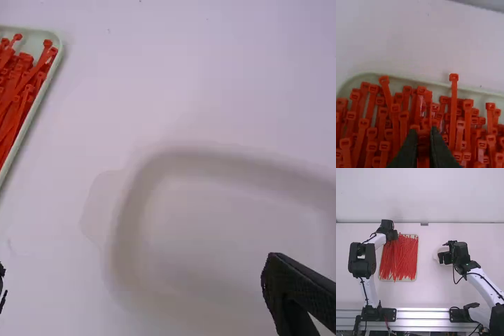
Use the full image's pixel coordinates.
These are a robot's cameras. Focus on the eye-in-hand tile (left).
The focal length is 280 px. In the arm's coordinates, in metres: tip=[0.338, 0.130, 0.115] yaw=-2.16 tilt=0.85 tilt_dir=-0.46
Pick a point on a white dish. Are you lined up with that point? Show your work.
White dish: pixel (226, 224)
Going straight down, the gripper lands at: (160, 277)
Error right in the image ≈ 0.059 m
Error up in the image ≈ 0.043 m
Image right, in the arm's axes = (cos(yaw), sin(yaw)) = (cos(-2.16), sin(-2.16)) = (-0.556, -0.831)
Image up, in the arm's axes = (-sin(yaw), cos(yaw)) = (0.831, -0.556)
Move = error right × image right + error up × image up = 0.059 × (-0.556, -0.831) + 0.043 × (0.831, -0.556) = (0.003, -0.073) m
Goal = tip + move = (0.338, 0.130) + (0.003, -0.073) = (0.341, 0.057) m
Length of the move = √(0.003² + (-0.073)²) = 0.073 m
Lined up (within 0.02 m)? 0.073 ≥ 0.02, so no
